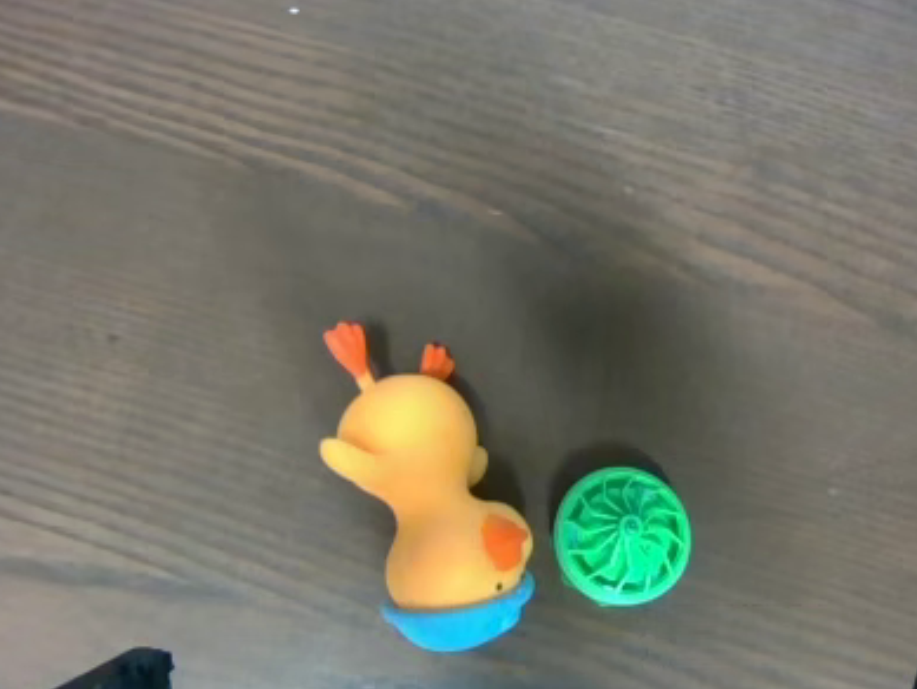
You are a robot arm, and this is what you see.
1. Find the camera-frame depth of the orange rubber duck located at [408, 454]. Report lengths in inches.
10.6 inches
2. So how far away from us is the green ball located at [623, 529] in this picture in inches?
11.1 inches
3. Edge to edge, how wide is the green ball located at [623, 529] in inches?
2.0 inches
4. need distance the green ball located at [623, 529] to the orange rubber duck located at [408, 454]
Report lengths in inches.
3.3 inches
